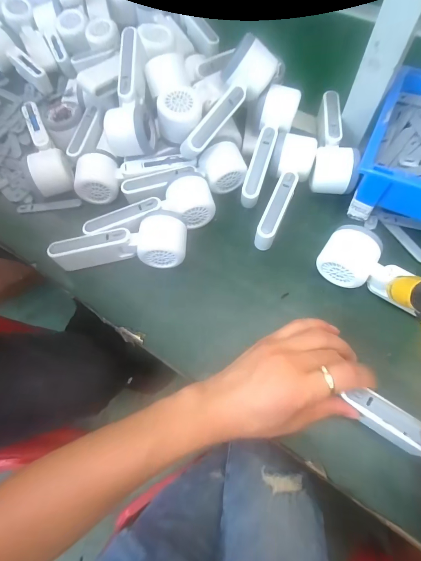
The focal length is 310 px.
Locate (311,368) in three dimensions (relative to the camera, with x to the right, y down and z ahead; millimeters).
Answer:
(83, 72, 258)

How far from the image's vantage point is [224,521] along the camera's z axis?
42.1 cm

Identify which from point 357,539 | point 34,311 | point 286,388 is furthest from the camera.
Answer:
point 34,311

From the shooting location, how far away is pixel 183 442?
0.276 metres

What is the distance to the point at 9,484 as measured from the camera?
0.266m

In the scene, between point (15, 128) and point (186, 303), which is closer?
point (186, 303)

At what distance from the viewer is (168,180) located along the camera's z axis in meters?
0.413

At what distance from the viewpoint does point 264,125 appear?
16.84 inches

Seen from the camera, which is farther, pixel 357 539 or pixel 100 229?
pixel 357 539

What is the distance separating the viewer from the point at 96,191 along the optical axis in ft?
1.396

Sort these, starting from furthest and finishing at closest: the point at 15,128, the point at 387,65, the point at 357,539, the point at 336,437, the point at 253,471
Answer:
the point at 357,539, the point at 15,128, the point at 253,471, the point at 387,65, the point at 336,437

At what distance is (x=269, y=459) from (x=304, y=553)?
103 millimetres

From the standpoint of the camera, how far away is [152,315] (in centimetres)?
38.5

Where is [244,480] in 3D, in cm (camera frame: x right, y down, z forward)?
(4.5, 26.6, 41.8)

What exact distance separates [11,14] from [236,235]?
613 mm

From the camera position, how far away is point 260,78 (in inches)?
15.47

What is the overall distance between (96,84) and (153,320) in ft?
1.128

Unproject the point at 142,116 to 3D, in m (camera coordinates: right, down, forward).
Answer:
(-0.088, -0.212, 0.405)

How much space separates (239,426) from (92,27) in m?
0.669

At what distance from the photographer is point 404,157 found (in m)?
0.385

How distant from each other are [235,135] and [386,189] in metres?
0.214

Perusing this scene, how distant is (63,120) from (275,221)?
349 millimetres

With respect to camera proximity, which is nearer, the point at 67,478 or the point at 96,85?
the point at 67,478
